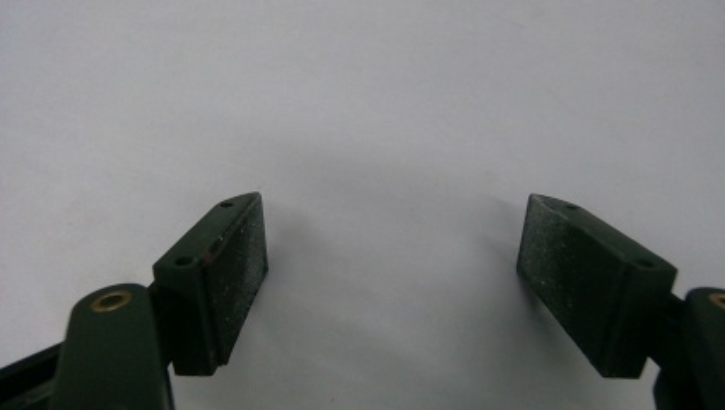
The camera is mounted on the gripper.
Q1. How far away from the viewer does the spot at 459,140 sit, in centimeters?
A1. 12.4 cm.

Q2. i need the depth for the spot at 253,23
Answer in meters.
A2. 0.149 m.

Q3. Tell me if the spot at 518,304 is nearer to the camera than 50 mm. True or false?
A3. False.

